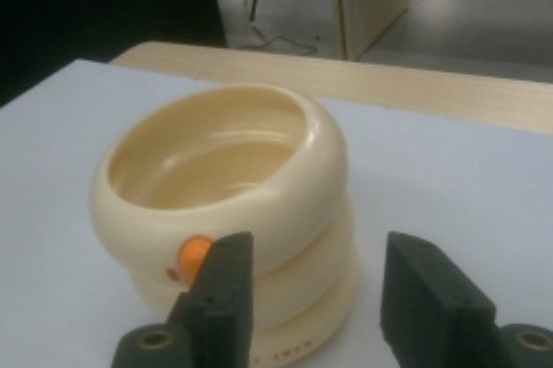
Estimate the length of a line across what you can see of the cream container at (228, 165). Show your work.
Physical span ≈ 9.8 cm
Edges: (104, 242), (352, 216)
Apparent span = √((352 − 104)² + (242 − 216)²) = 249 px
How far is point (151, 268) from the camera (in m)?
0.150
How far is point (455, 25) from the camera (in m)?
1.818
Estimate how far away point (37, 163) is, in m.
0.379
